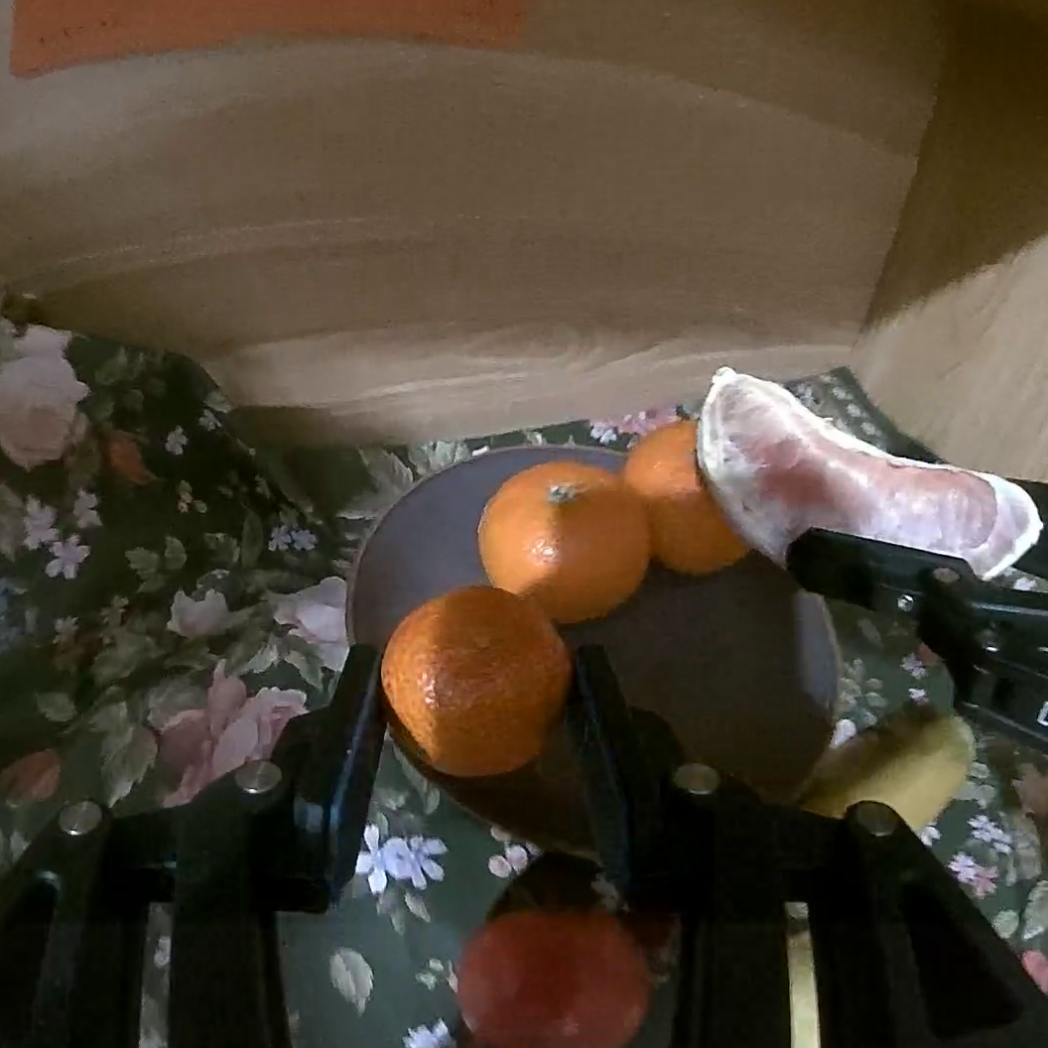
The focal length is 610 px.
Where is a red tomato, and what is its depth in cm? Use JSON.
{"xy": [554, 988], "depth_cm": 10.5}
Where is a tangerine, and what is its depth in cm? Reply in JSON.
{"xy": [565, 536], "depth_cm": 20.4}
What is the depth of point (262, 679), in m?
0.194
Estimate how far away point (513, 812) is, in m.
0.160
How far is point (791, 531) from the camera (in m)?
0.154
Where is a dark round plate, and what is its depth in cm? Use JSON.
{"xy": [729, 653], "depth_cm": 22.4}
